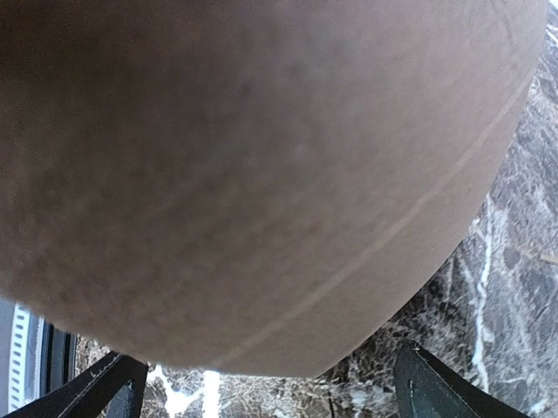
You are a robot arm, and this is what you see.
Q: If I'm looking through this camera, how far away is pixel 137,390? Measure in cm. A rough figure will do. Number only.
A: 8
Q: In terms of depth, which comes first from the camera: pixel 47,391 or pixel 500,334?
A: pixel 500,334
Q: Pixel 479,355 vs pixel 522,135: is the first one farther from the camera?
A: No.
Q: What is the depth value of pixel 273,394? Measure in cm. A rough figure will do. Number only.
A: 17
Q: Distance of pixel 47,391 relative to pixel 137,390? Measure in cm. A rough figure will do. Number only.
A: 25
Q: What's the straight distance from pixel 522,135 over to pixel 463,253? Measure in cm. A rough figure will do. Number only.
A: 14
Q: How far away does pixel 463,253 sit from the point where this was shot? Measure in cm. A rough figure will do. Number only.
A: 18
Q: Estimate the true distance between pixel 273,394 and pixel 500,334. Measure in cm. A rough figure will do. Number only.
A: 16
